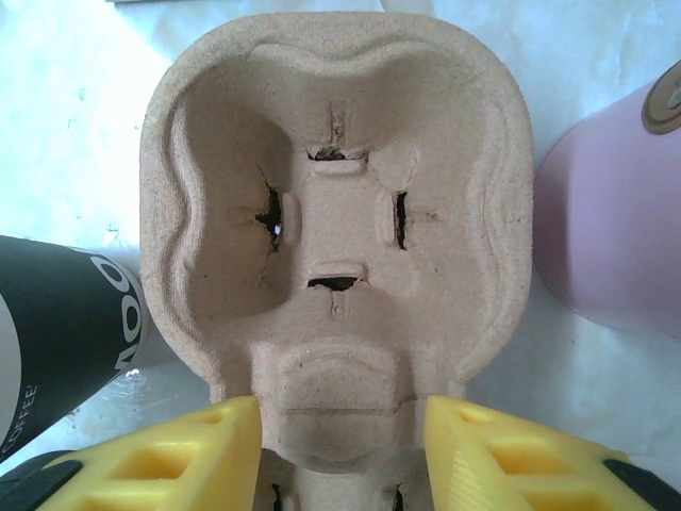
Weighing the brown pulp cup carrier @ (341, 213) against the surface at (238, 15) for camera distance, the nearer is the brown pulp cup carrier @ (341, 213).
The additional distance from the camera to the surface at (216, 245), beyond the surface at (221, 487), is 5.1cm.
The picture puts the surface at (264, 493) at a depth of 14.7cm.
